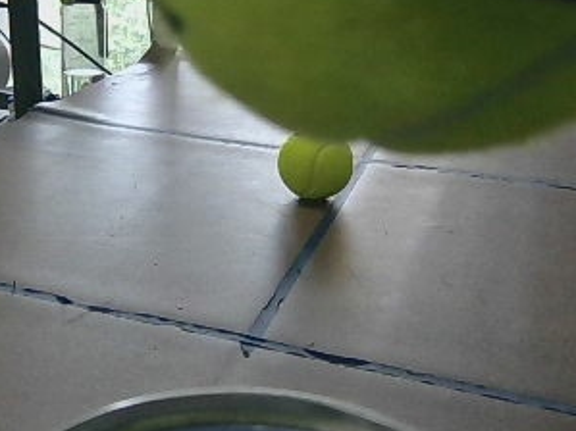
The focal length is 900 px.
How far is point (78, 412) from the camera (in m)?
0.497
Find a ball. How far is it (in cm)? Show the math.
Pixel: (314, 168)
Edges: (278, 163), (350, 176)
Size in the image = sqrt((350 - 278)**2 + (176 - 163)**2) = 73 px
Actual size ~ 6.5 cm
Distance from the camera = focal length * actual size / size in the image = 900 * 6.5 / 73 = 80.1 cm
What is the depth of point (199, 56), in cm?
17.1
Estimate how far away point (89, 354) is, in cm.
55.8
